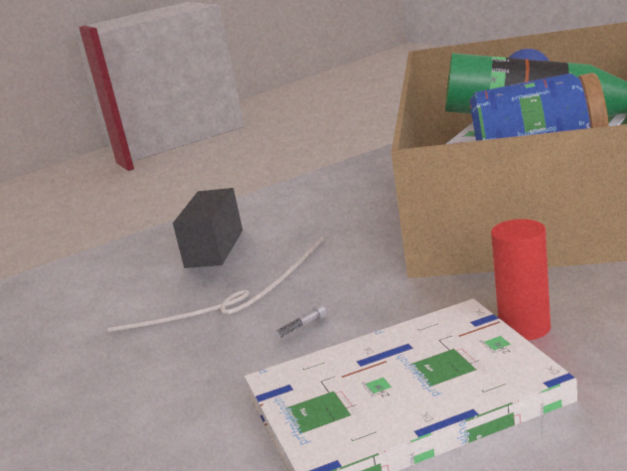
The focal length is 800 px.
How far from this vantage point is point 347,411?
0.527 metres

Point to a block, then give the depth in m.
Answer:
(208, 228), 0.799 m

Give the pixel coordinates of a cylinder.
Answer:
[522,276]

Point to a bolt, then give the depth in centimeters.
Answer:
(302,321), 66.6 centimeters

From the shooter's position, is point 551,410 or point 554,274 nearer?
point 551,410

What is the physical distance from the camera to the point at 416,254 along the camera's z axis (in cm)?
71.1

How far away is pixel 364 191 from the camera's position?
939 millimetres

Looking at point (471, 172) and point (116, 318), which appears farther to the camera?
point (116, 318)

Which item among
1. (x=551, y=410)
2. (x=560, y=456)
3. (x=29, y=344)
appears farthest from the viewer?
(x=29, y=344)

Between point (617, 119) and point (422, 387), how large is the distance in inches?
16.81

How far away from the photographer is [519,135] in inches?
26.99

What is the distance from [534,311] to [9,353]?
0.455 meters

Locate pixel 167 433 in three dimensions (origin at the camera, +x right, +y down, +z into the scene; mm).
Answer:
(-103, 140, 568)

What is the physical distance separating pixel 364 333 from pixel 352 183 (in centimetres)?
35.2

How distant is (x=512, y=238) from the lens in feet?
1.876

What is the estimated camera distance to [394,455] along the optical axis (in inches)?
19.25

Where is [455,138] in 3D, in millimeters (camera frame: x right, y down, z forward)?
(150, -102, 848)

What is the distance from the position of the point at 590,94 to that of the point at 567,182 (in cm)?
8.0

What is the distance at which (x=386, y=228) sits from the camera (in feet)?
2.730

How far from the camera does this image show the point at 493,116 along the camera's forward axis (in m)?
0.691
